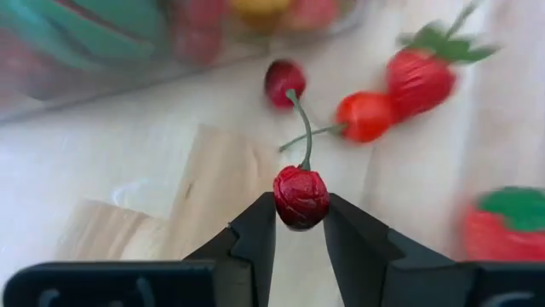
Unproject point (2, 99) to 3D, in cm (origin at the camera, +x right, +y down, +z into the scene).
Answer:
(-12.4, -2.6, 12.5)

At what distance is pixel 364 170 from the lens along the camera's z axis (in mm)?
137

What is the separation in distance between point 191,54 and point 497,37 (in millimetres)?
166

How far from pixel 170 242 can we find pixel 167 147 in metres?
0.044

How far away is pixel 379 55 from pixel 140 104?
0.125 m

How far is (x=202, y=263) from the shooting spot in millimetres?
36

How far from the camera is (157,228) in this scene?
0.127 m

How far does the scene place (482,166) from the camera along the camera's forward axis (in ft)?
0.464

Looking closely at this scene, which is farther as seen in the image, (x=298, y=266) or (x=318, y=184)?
(x=298, y=266)

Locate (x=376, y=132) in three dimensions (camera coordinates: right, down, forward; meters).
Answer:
(0.046, -0.011, 0.124)

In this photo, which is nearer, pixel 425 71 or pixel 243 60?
pixel 425 71

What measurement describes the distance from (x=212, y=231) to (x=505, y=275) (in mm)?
112

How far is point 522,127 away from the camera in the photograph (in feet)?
0.479

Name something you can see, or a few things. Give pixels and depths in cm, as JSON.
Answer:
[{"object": "dark red cherry", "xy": [300, 195], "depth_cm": 9.4}]

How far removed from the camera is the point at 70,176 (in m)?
0.128

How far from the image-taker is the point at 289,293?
0.127 metres

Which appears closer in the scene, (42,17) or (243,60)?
(42,17)

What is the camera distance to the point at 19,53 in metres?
0.101
